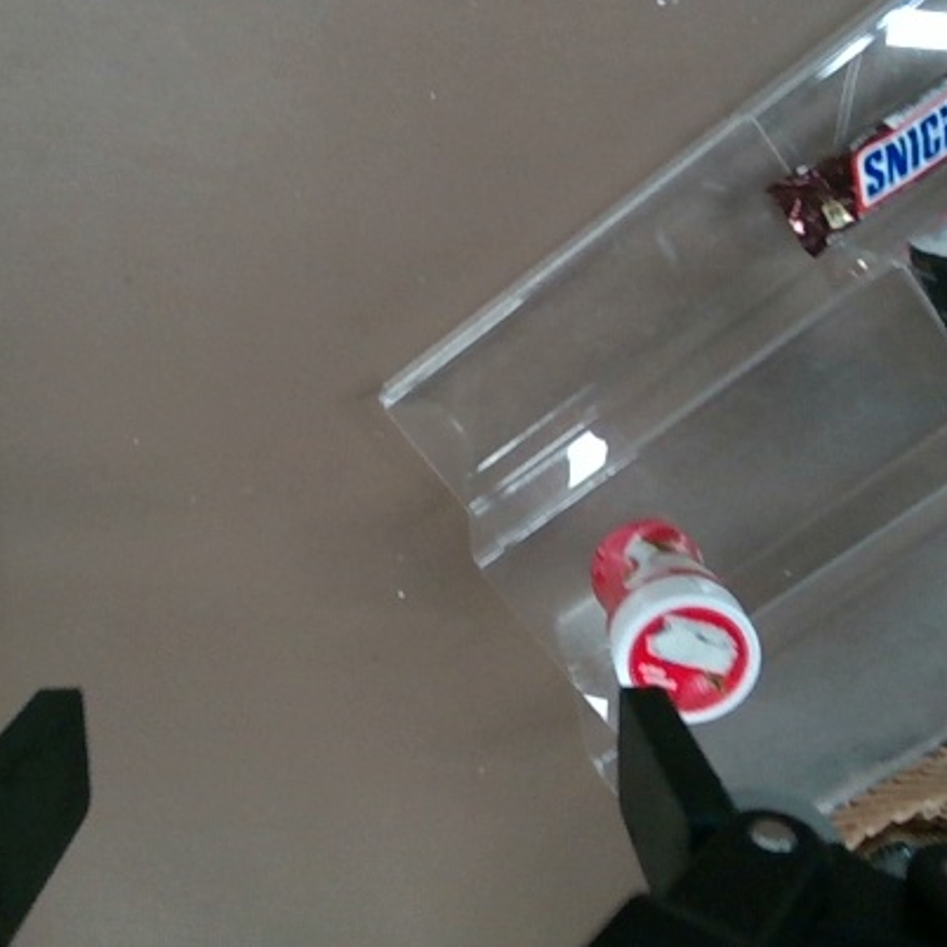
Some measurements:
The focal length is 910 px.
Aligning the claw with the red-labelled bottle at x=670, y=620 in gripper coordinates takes 105 mm right and 59 mm down.
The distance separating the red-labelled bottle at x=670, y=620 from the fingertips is 215 mm.
